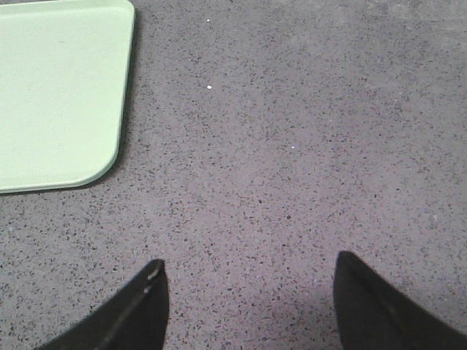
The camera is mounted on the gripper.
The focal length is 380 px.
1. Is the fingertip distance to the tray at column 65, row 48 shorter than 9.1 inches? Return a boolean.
false
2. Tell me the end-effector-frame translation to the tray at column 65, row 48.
left by 8.1 inches, up by 2.2 inches and forward by 13.8 inches
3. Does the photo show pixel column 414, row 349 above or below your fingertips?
below
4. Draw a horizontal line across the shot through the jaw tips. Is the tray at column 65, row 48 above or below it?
above
